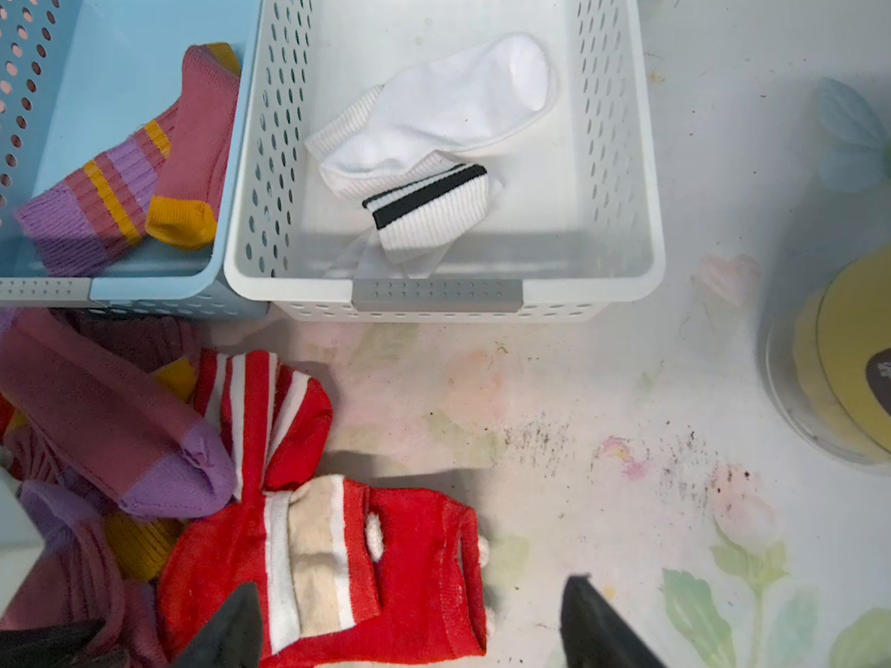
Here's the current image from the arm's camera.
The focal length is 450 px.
the white sock at (454, 104) z distance from camera	12.9 inches
the white sock at (454, 104) real-world length	7.2 inches
